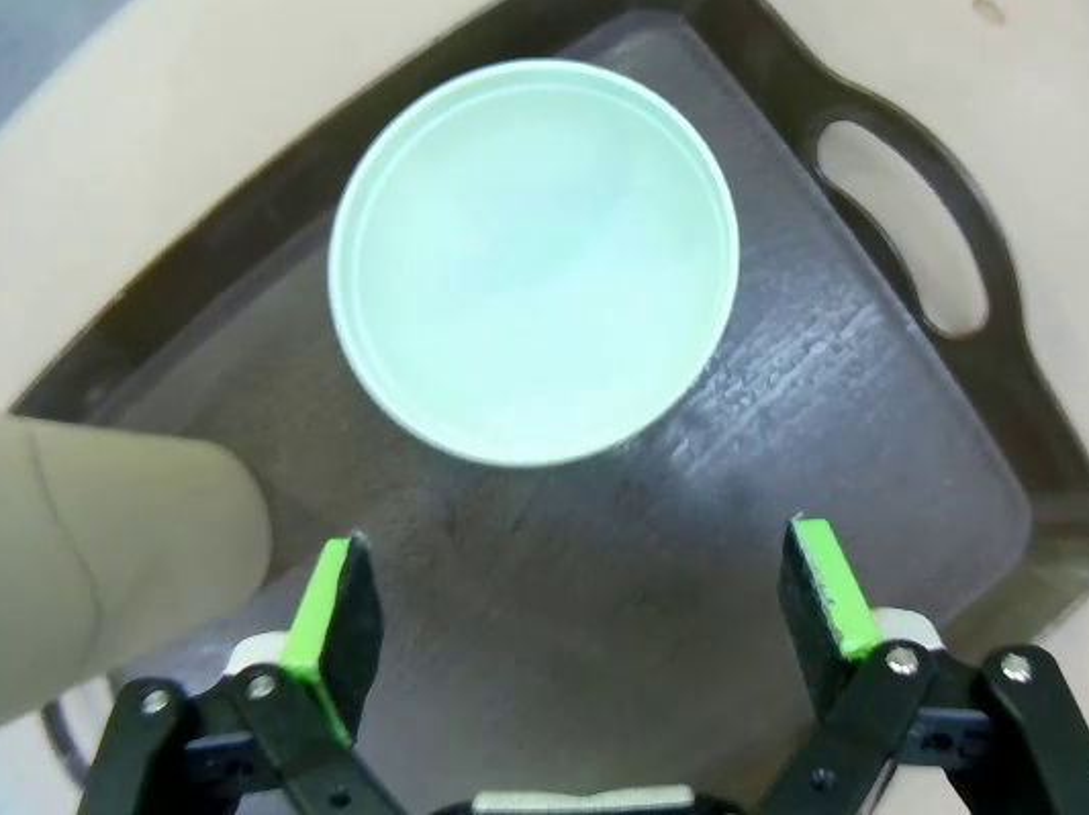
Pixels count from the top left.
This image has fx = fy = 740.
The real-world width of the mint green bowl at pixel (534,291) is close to 11.3 cm.
